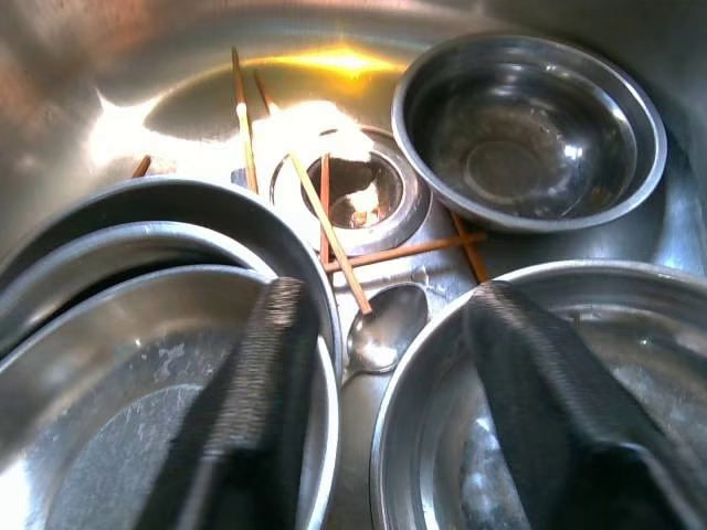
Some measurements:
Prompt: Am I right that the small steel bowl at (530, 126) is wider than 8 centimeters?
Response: yes

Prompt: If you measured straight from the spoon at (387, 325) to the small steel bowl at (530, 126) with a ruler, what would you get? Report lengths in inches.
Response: Straight line: 6.9 inches.

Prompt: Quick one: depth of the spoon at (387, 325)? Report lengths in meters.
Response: I'd estimate 0.250 meters.

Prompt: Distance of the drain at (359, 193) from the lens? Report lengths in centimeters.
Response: The depth is 31.4 centimeters.

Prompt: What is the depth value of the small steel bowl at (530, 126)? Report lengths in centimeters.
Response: Somewhere near 30.7 centimeters.

